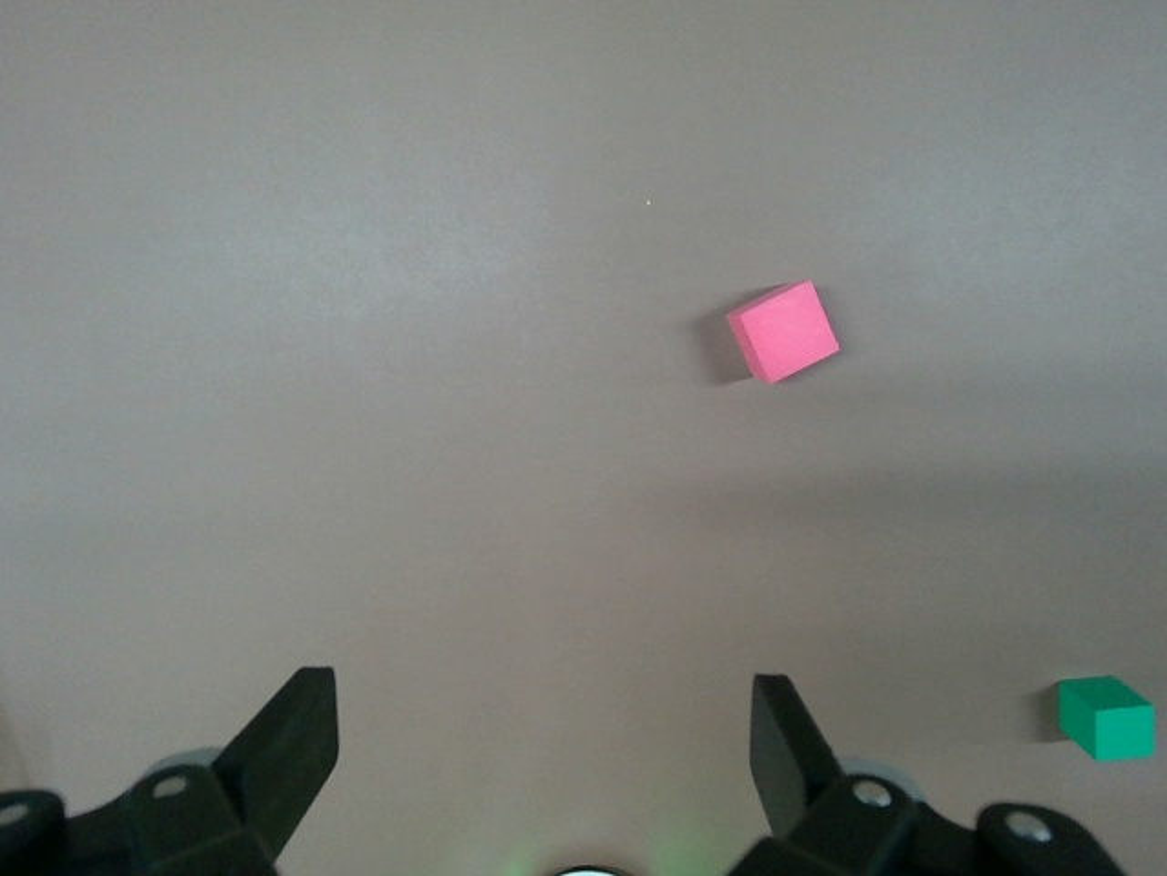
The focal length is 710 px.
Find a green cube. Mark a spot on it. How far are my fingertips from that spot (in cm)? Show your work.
Where the fingertips would meet: pixel (544, 713), depth ≈ 16.4 cm
Green cube: pixel (1104, 716), depth ≈ 60.3 cm
Ahead = object depth − fingertip depth = 60.3 − 16.4 = 43.9 cm
Right of the fingertips ≈ 45.3 cm
Down from the fingertips ≈ 17.0 cm
Straight-line distance = √(ahead² + right² + down²) = √(43.9² + 45.3² + 17.0²) = 65.3 cm
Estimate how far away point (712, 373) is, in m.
0.61
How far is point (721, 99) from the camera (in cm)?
56.6
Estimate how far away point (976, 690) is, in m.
0.65
